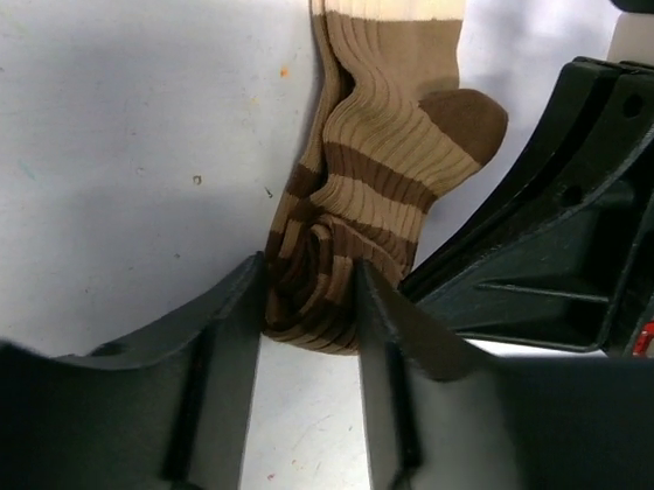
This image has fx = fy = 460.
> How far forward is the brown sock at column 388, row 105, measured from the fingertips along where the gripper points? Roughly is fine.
5 cm
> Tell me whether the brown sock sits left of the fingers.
no
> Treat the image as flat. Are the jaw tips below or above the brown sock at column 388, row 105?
below
